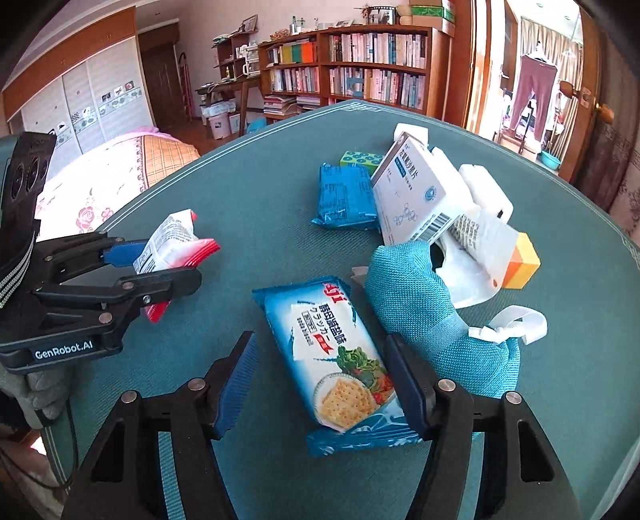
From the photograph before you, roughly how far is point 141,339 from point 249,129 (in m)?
2.759

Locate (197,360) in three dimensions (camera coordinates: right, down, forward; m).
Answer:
(-0.078, 0.057, 0.136)

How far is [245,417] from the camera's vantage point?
11.4 centimetres

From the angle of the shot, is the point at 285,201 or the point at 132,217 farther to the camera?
the point at 132,217

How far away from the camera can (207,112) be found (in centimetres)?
238.9

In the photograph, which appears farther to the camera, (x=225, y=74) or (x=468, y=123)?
(x=225, y=74)

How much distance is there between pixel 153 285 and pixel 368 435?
5.21 inches

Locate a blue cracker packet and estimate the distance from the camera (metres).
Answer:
(340, 368), 0.110 metres

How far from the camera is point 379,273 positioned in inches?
4.94

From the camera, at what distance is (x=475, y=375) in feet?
0.280

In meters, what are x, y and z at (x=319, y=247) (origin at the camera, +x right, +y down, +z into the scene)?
(-0.001, -0.018, 0.190)

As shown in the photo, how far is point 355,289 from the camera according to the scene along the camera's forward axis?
16.2cm

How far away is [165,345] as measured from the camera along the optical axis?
0.142 meters

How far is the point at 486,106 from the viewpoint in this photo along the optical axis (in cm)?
161.7

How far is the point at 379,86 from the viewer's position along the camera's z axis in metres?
1.147

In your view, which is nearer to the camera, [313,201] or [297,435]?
[297,435]

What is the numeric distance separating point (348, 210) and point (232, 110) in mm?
3243

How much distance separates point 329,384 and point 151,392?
119 millimetres
